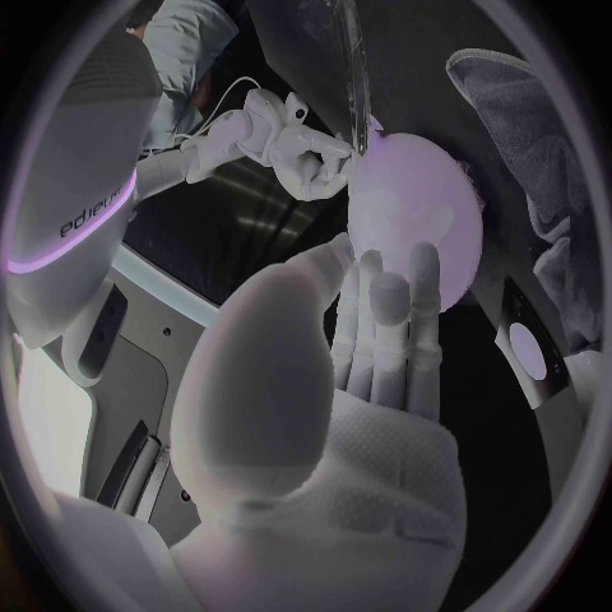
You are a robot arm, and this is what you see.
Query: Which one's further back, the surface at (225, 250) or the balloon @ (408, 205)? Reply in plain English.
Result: Of the surface at (225, 250) and the balloon @ (408, 205), the one with the larger depth is the surface at (225, 250).
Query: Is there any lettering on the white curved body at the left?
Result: Yes, there is dark lettering on it.
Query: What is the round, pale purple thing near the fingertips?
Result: It looks like an inflated balloon.
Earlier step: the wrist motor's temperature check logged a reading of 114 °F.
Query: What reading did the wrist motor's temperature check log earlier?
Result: It logged 114 °F.
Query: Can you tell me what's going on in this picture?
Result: A white robot hand reaches toward a pale purple balloon while another robotic hand is beside it, with a white robot body at the left and part of a person in the background.
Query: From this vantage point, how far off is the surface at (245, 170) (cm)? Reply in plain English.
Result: Looking through the camera, the surface at (245, 170) is about 94.7 cm away.
